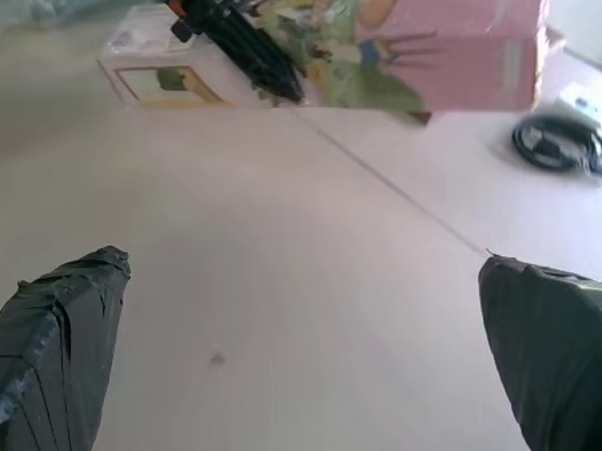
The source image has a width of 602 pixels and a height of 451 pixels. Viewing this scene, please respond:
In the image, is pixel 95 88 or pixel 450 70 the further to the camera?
pixel 95 88

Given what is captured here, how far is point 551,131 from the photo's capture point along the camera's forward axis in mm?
468

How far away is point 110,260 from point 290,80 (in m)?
0.232

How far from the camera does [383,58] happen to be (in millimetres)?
280

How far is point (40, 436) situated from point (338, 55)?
26.2 centimetres

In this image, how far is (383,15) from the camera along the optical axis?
0.894 feet

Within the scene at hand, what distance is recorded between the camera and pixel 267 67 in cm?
29.8

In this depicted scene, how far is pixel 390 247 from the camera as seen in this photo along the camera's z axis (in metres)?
0.354

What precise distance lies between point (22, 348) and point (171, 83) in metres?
0.303

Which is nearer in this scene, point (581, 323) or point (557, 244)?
point (581, 323)

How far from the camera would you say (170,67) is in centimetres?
32.5

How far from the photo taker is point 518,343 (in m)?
0.092

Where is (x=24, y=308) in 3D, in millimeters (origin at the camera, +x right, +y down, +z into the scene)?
(-37, 11, 68)

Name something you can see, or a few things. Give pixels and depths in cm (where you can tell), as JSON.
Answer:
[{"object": "black coiled cable", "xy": [554, 142]}, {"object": "box", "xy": [427, 44], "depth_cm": 26.5}]

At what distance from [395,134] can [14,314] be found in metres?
0.399

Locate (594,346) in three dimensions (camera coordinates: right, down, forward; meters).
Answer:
(0.038, 0.016, 0.072)

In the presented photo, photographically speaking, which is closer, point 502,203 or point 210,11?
point 210,11

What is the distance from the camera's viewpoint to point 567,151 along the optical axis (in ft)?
1.510
